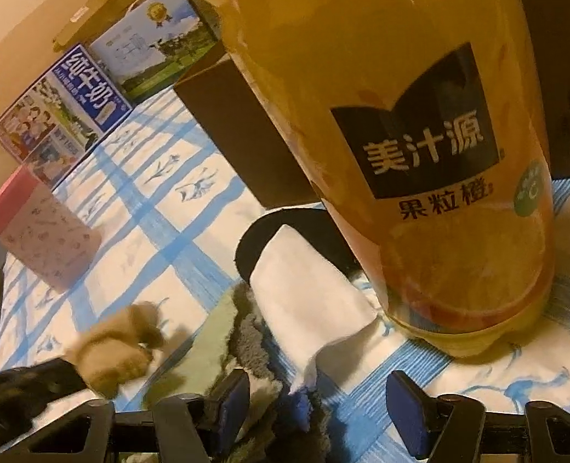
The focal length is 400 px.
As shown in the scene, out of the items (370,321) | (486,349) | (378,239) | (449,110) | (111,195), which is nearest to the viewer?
(449,110)

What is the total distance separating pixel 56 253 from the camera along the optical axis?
40.7 centimetres

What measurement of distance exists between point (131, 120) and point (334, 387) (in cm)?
79.9

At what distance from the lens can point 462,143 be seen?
0.094 meters

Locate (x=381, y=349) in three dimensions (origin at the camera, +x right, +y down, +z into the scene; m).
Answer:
(0.046, 0.056, 0.187)

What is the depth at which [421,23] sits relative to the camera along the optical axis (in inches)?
3.09

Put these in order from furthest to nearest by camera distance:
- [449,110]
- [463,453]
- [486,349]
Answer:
[486,349]
[449,110]
[463,453]

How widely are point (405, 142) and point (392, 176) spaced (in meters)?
0.011

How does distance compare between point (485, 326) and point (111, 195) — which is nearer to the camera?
point (485, 326)

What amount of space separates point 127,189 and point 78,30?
1112mm

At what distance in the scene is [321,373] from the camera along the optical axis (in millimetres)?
194

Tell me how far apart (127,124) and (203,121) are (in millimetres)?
656

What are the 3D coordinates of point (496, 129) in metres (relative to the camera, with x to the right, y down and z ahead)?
(0.054, -0.028, 0.095)

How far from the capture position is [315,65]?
9.1cm

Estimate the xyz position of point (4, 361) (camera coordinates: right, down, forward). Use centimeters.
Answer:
(-36.3, 15.1, 41.2)

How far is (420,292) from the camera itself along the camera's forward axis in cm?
13.7

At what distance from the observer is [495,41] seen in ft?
0.276

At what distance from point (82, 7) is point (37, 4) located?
0.825ft

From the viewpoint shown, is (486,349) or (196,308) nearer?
(486,349)

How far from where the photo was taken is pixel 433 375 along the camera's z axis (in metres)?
0.164

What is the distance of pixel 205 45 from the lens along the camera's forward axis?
31.10 inches

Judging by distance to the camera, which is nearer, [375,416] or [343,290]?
[375,416]

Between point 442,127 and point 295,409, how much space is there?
0.128 m
